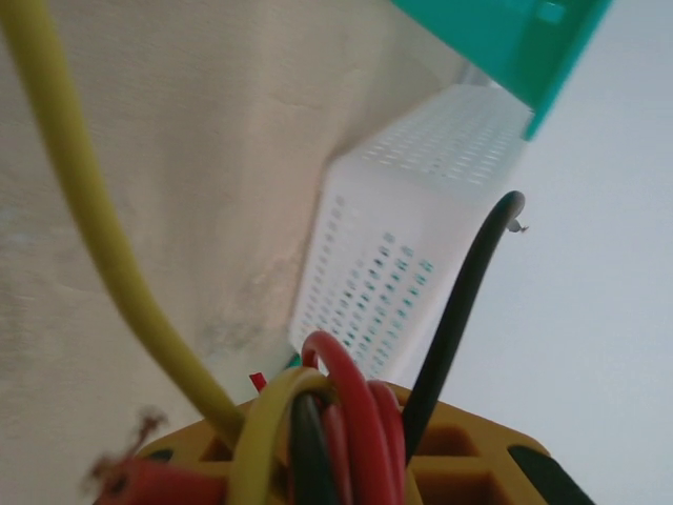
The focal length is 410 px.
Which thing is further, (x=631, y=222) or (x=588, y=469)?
(x=588, y=469)

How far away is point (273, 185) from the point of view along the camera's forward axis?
0.220 metres

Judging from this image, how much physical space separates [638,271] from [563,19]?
1.781 feet

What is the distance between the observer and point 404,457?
61 millimetres

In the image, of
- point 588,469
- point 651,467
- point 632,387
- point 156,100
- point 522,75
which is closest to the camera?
point 156,100

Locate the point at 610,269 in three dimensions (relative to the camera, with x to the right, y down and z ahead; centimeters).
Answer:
(39.8, 2.9, 58.0)

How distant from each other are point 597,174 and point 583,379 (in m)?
0.355

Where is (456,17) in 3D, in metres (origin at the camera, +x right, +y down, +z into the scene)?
(0.058, -0.108, 0.189)

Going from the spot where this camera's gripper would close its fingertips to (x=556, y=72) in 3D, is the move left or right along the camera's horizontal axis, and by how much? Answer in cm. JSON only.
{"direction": "right", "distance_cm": 8.8}

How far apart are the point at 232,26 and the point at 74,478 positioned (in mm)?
212

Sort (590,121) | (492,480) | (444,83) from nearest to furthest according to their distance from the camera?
(492,480), (444,83), (590,121)

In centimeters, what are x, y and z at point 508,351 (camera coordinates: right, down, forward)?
(31.5, 18.2, 72.9)

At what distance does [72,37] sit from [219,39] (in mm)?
51

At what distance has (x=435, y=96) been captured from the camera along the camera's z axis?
0.407 m

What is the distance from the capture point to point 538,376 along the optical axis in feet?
2.366

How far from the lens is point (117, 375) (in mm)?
182

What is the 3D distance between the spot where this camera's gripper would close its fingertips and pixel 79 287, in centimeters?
10.0

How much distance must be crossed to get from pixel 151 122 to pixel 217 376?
0.667ft

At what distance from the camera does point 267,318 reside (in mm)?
317

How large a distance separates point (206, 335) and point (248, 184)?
0.097 m

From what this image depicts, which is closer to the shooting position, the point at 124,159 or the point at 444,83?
the point at 124,159

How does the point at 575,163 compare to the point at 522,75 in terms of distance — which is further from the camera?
the point at 575,163

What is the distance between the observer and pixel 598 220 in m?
0.559

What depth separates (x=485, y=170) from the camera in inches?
9.36

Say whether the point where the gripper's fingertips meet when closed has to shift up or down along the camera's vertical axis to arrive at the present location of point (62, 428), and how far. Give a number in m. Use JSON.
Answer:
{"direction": "down", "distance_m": 0.040}

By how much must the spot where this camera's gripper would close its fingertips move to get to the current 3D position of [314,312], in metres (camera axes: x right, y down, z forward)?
(-0.015, 0.016, 0.234)

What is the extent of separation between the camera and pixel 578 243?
0.585 meters
